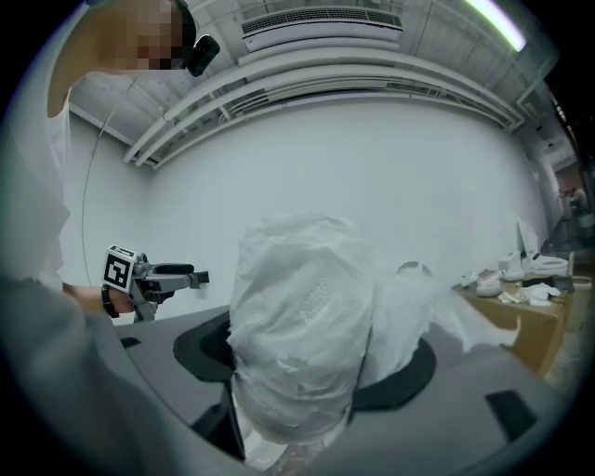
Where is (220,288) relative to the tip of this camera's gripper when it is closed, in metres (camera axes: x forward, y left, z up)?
(0.916, 0.631, -0.379)

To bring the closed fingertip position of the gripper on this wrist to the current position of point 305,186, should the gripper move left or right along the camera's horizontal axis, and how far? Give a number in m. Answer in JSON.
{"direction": "right", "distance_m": 0.054}

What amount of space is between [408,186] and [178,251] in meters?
2.123

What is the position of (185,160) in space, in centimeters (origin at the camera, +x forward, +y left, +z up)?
(131.0, 137.9, 91.9)

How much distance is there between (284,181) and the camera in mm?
1033

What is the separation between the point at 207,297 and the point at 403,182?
1.839m

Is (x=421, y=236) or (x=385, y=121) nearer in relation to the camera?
(x=421, y=236)

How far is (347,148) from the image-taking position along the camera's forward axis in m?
0.984

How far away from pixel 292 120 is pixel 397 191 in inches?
44.17

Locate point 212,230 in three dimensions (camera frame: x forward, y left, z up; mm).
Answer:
(1096, 743, 50)

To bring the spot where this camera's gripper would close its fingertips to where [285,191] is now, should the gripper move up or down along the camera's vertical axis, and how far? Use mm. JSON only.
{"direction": "up", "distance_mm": 389}

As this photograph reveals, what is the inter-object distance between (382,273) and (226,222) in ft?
4.039

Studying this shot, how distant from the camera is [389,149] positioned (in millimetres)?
925

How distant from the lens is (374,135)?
95.9 centimetres

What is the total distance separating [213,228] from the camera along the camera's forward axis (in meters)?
1.097

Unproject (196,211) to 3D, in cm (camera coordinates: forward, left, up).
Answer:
(115.7, 97.5, 23.2)

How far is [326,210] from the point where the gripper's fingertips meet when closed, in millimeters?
897

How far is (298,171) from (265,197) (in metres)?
0.326

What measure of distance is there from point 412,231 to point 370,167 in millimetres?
560

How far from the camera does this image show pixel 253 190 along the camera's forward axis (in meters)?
1.069

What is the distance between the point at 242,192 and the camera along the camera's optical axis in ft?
3.559

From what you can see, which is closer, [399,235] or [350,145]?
[399,235]

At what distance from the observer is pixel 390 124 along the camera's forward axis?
94.7cm

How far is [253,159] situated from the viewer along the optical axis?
1112 millimetres
